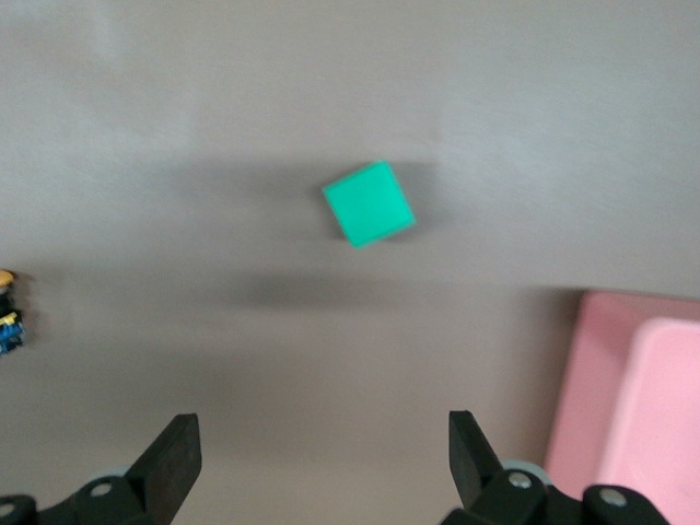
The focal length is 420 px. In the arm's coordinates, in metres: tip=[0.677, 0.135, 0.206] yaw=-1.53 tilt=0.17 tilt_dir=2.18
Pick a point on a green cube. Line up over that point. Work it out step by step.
Green cube: pixel (368, 202)
Going straight down, the gripper lands at: (371, 284)
Offset right in the image: about 0.001 m
Offset up in the image: about 0.073 m
Image right, in the arm's axes = (cos(yaw), sin(yaw)) = (cos(-1.53), sin(-1.53)) = (0.041, -0.999)
Image up, in the arm's axes = (-sin(yaw), cos(yaw)) = (0.999, 0.041)
Move = offset right * image right + offset up * image up = 0.001 * (0.041, -0.999) + 0.073 * (0.999, 0.041) = (0.073, 0.002) m
New position = tip + move = (0.677, 0.135) + (0.073, 0.002) = (0.750, 0.137) m
Distance to move = sqrt(0.073^2 + 0.002^2) = 0.073 m
Lined up already (within 0.02 m)? 0.073 >= 0.02, so no
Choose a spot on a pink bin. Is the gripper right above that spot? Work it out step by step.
Pink bin: pixel (628, 415)
Going straight down, the gripper lands at: (371, 284)
Offset right in the image: about 0.170 m
Offset up in the image: about -0.055 m
Image right, in the arm's axes = (cos(yaw), sin(yaw)) = (cos(-1.53), sin(-1.53)) = (0.041, -0.999)
Image up, in the arm's axes = (-sin(yaw), cos(yaw)) = (0.999, 0.041)
Move = offset right * image right + offset up * image up = 0.170 * (0.041, -0.999) + (-0.055) * (0.999, 0.041) = (-0.048, -0.172) m
New position = tip + move = (0.677, 0.135) + (-0.048, -0.172) = (0.629, -0.037) m
Distance to move = sqrt((-0.048)^2 + (-0.172)^2) = 0.179 m
Lined up (within 0.02 m)? 0.179 >= 0.02, so no
